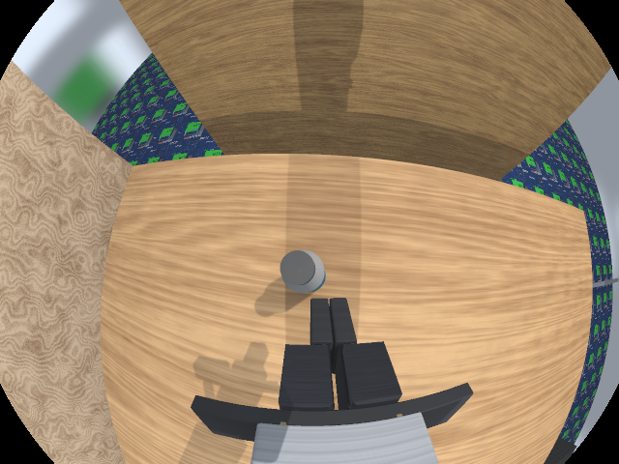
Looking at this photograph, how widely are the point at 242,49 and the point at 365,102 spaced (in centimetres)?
38.0

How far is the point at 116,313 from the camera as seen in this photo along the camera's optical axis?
30.5cm

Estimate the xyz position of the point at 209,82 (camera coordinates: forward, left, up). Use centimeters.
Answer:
(48.9, 30.3, 45.2)

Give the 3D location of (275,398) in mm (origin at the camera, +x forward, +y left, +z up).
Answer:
(249, 51, -248)

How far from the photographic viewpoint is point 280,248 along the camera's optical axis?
310 mm

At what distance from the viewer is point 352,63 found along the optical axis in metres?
0.416

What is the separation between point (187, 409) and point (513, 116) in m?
1.120

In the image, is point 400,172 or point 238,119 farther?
point 238,119

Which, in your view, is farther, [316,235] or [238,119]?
[238,119]

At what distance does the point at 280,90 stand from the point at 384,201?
474mm

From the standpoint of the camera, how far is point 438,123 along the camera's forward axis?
1.797 ft

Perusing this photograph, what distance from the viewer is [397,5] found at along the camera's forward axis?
0.233 meters

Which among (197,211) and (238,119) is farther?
(238,119)

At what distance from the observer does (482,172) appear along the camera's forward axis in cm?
72.0

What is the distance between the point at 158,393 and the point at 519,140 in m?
1.265

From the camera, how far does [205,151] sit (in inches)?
61.74

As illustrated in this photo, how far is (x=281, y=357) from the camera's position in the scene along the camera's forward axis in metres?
0.267
